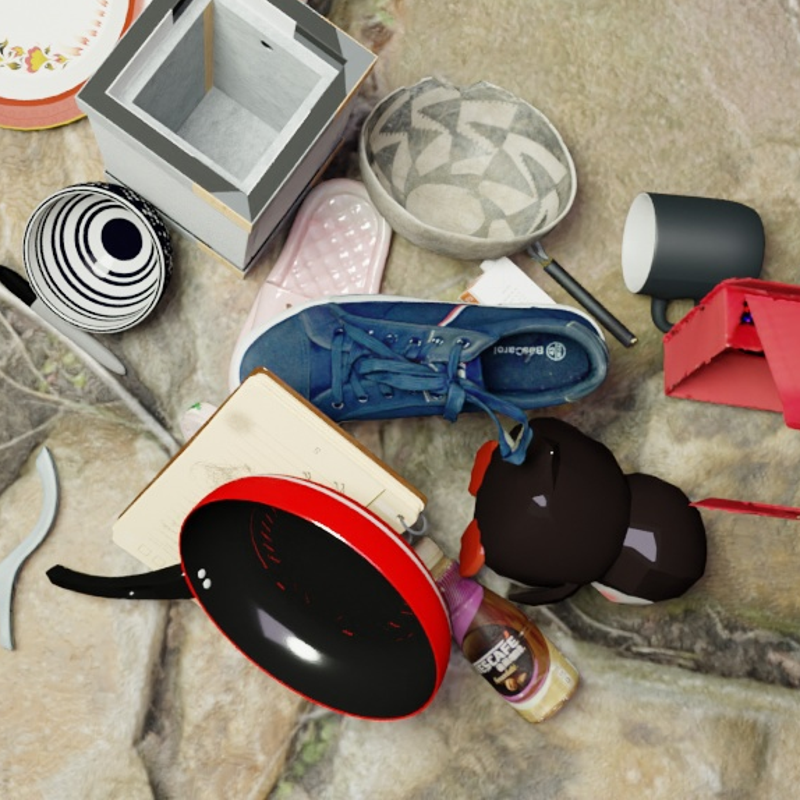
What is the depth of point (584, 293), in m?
1.08
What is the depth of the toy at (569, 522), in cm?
100.2
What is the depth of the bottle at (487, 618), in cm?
102.6
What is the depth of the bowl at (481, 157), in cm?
104.7
